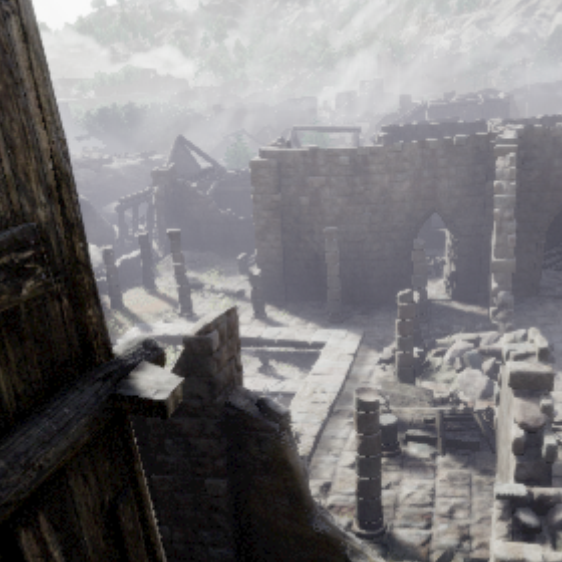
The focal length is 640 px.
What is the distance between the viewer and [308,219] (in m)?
29.5

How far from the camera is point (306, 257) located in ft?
98.4

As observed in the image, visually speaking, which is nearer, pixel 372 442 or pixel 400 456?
pixel 372 442

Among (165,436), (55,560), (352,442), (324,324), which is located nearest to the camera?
(55,560)

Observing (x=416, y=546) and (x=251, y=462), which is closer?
(x=251, y=462)

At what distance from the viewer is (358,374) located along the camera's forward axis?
2171cm

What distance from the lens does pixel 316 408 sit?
1890 centimetres

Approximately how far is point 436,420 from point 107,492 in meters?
14.2

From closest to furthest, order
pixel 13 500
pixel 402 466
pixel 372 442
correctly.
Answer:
pixel 13 500 → pixel 372 442 → pixel 402 466

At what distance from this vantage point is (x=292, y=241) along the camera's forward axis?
98.3 feet

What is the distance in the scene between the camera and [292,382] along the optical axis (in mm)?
22193

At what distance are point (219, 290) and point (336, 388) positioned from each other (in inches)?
535

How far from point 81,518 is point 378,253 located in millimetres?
26465

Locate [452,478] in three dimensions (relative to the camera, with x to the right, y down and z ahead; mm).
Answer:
(4187, 4878, 15400)

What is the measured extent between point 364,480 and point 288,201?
59.5 ft

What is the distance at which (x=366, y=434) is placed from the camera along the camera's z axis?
12.8 meters

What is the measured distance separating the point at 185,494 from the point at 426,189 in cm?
2029

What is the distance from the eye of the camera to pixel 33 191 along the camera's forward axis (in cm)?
310

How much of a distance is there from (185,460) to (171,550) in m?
1.98

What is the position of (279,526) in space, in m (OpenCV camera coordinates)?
(-0.03, 4.20, 10.53)

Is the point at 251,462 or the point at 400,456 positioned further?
the point at 400,456

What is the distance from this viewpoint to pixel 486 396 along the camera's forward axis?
1929 cm

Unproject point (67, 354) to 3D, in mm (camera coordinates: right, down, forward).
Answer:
(-1135, 397, 3347)
